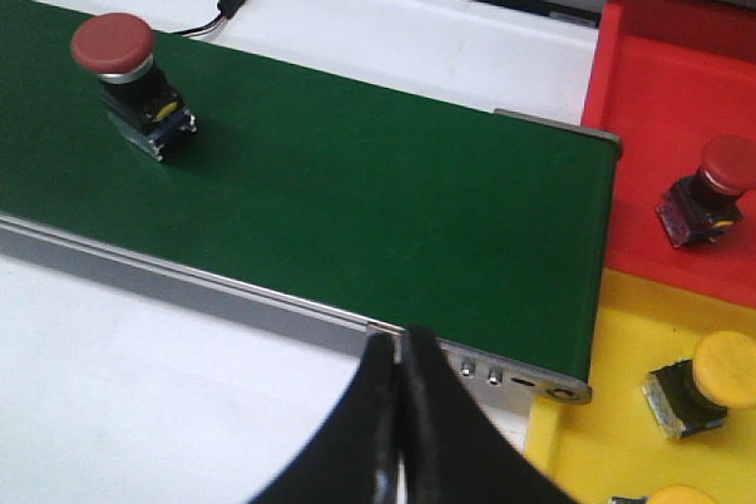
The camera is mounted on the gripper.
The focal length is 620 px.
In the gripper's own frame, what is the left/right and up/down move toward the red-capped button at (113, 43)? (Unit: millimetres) 138 left; 42 up
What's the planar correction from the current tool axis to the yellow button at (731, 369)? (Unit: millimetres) 151 right; 99 down
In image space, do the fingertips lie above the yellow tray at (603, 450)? yep
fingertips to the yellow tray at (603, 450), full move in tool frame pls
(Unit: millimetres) 108 right; 171 down; 176 forward
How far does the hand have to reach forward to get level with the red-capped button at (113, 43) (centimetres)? 20.4
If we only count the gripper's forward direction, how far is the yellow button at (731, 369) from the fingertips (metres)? 0.148
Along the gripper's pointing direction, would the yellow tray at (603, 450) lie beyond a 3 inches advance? yep
